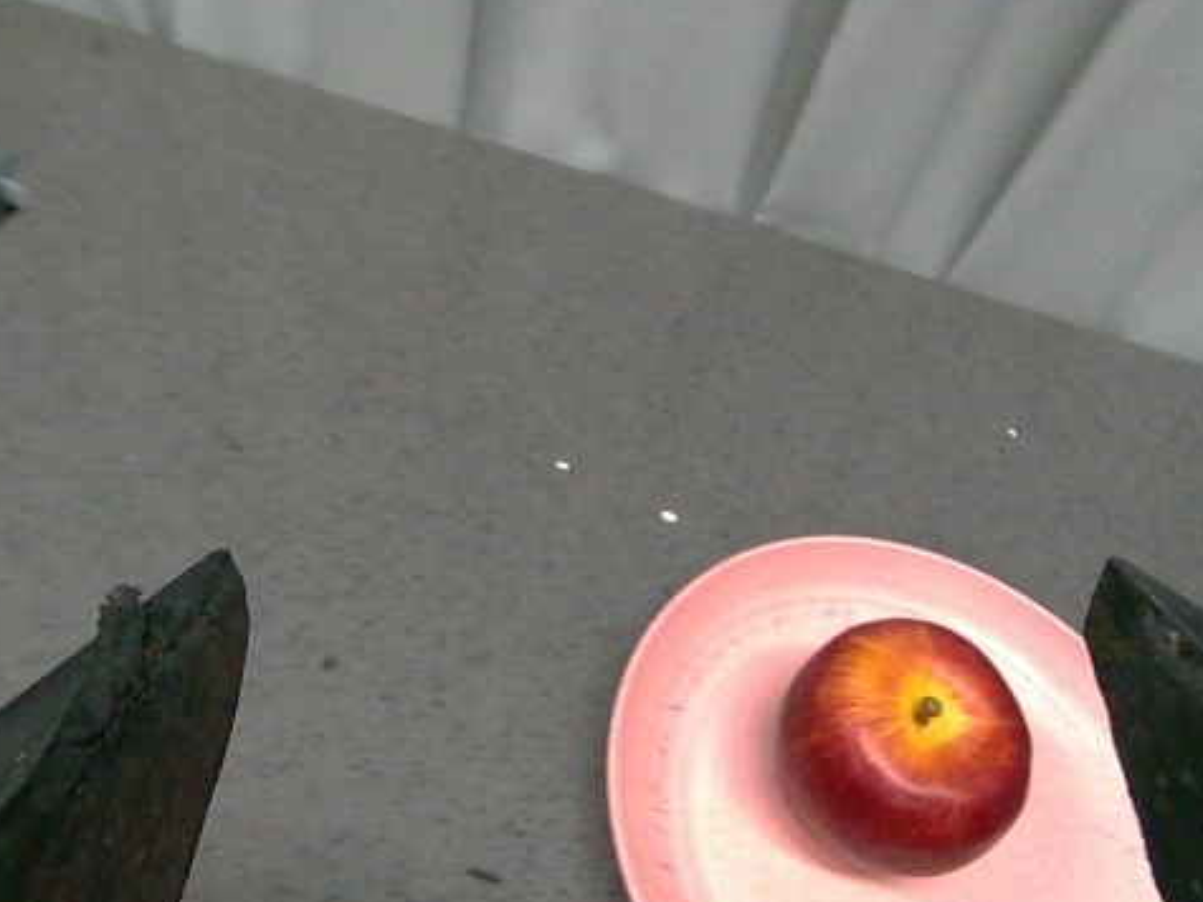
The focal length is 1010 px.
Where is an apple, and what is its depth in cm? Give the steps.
Position in the image: (902, 743)
Opposite edges: (819, 817), (996, 669)
Span in pixels = √((996 - 819)² + (817 - 669)²) = 231 px
Actual span ≈ 7.5 cm
Depth = focal length · actual span / span in pixels = 1010 · 7.5 / 231 = 32.8 cm
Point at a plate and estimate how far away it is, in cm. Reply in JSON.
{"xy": [707, 852], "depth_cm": 34.4}
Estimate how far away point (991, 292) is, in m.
0.643
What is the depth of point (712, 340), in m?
0.560
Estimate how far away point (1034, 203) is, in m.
0.590
